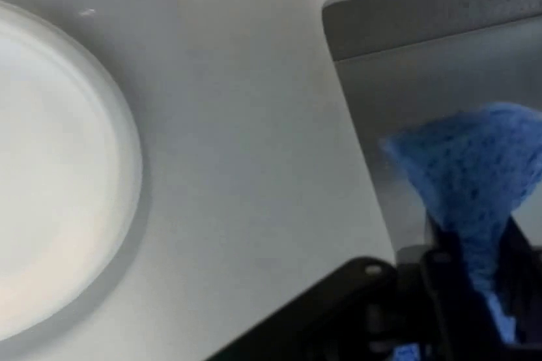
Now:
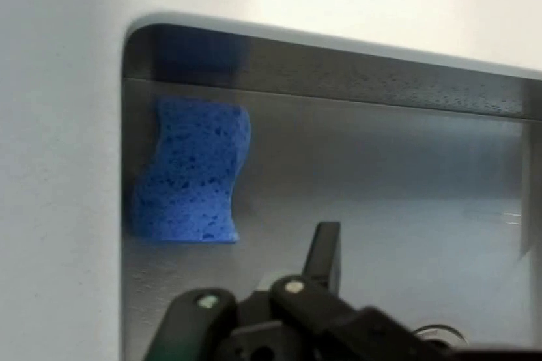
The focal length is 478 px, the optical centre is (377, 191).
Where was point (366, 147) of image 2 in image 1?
[468, 74]
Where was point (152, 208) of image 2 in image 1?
hidden
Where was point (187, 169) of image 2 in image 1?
hidden
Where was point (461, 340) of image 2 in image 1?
out of view
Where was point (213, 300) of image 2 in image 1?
on the gripper
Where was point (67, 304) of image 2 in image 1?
[354, 226]
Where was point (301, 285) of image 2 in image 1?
on the gripper
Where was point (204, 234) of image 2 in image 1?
hidden
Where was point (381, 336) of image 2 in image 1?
on the gripper
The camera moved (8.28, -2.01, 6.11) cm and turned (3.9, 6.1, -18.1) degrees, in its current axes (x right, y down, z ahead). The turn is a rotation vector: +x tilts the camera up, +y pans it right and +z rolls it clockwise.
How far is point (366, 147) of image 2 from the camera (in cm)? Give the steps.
Same point in image 1: (468, 74)
Lens distortion: small
With the camera's turn undone = (468, 74) rotated by (-3.9, -6.1, 18.1) degrees = (442, 134)
Parallax in x = 442 - 366 = 76 px
Pixels from centre = 442 - 377 = 65 px
Depth = (focal length * move right - pixels from centre * move ahead) / parallax = (478 * 8.28 - 65 * 6.11) / 76 = (3957.84 - 397.15) / 76 = 3560.69 / 76 = 46.9 cm
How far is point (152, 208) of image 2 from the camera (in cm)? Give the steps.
Same point in image 1: hidden, so can't triangulate
Depth by eye: about 36.4 cm
